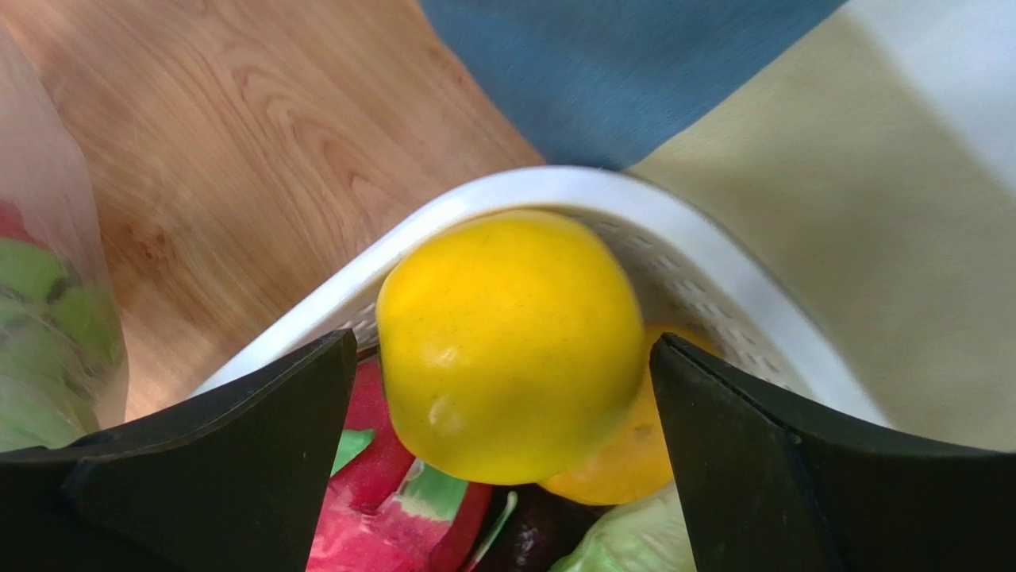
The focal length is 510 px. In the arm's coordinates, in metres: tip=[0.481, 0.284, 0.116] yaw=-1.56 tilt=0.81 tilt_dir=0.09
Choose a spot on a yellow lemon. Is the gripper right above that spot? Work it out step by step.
Yellow lemon: pixel (510, 340)
Where the gripper would land: (499, 343)
Offset right in the image ~ 0.006 m
Offset up in the image ~ 0.007 m
Image right, in the arm's axes = (cos(yaw), sin(yaw)) = (cos(-1.56), sin(-1.56)) = (0.011, -1.000)
Image up, in the arm's axes = (-sin(yaw), cos(yaw)) = (1.000, 0.011)
Move = offset right * image right + offset up * image up = 0.006 * (0.011, -1.000) + 0.007 * (1.000, 0.011) = (0.007, -0.006) m
Target = tip + move = (0.481, 0.284) + (0.007, -0.006) = (0.488, 0.278) m
Length of the move = sqrt(0.007**2 + (-0.006)**2) = 0.009 m
Lined up (within 0.02 m)? 0.009 < 0.02, so yes
